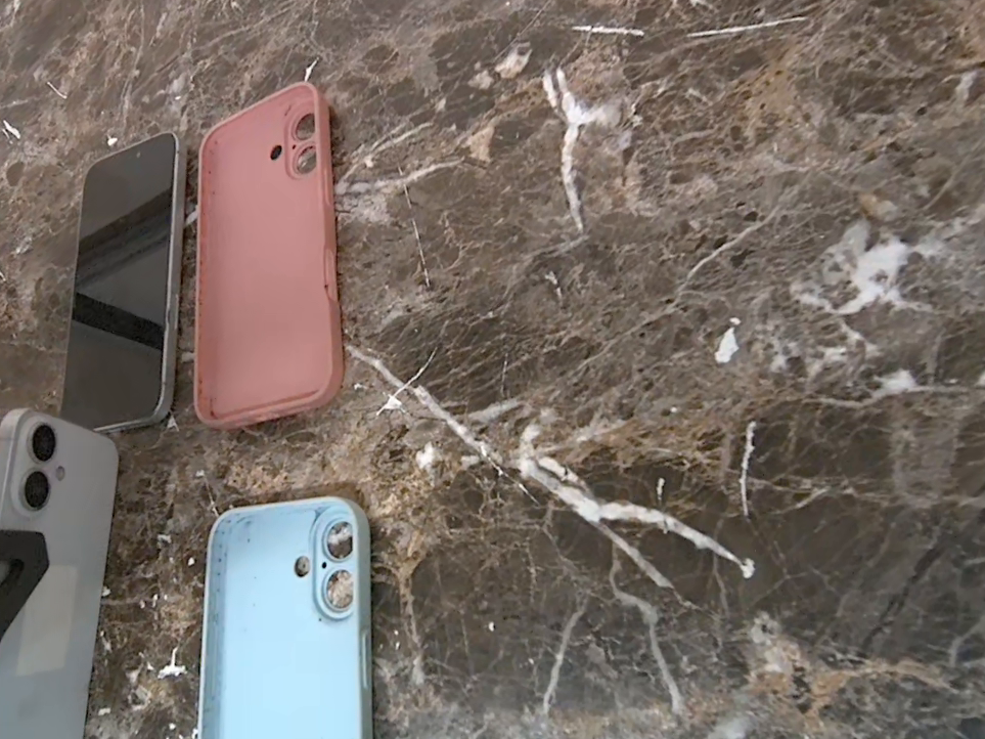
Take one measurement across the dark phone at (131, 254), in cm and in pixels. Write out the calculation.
Actual size ≈ 14.8 cm
Opposite edges: (114, 431), (143, 140)
Size in pixels = √((143 − 114)² + (431 − 140)²) = 292 px
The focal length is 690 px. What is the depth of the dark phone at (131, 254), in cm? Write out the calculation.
Distance = focal length × actual size ÷ size in pixels = 690 × 14.8 ÷ 292 = 35.0 cm
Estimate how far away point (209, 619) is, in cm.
28.2
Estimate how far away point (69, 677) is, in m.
0.297
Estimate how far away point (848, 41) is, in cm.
23.4
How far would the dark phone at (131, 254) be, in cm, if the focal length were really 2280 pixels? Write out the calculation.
Distance = focal length × actual size ÷ size in pixels = 2280 × 14.8 ÷ 292 = 115.6 cm
